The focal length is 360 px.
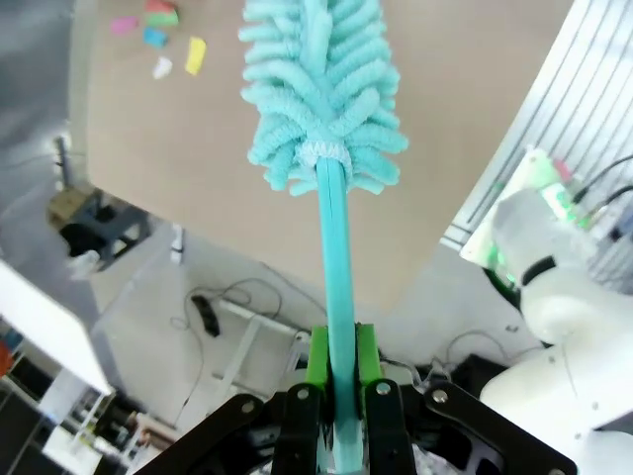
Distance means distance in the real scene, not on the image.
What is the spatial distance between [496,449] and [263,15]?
17.6 centimetres

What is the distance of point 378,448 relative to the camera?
76 millimetres

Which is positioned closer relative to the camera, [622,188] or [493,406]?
[493,406]

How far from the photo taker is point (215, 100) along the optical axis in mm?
435

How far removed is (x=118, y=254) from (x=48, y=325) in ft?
2.179

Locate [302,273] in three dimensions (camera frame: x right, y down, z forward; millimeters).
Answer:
(-30, 48, 576)

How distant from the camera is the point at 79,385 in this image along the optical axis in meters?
3.895

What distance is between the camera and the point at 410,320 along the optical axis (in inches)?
68.47

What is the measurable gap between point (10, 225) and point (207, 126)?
109.49 inches

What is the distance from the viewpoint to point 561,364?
29.6cm

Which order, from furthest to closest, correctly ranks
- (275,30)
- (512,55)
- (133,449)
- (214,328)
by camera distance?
(133,449) > (214,328) > (512,55) > (275,30)

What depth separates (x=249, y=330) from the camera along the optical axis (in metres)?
1.999

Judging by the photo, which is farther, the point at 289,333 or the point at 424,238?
the point at 289,333

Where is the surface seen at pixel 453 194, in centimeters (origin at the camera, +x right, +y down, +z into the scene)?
(17.0, -6.3, 43.7)

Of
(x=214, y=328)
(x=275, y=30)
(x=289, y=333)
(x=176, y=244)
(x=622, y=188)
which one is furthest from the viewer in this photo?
(x=214, y=328)

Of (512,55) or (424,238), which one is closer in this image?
(512,55)

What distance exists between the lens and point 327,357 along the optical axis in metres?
0.123

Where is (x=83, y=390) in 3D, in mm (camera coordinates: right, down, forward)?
(-3322, 2056, 3957)

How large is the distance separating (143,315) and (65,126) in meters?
1.487

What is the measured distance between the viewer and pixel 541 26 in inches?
11.35

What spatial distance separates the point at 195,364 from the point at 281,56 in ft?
9.650

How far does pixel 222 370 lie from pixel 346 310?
2787mm

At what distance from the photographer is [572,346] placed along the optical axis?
0.302 m
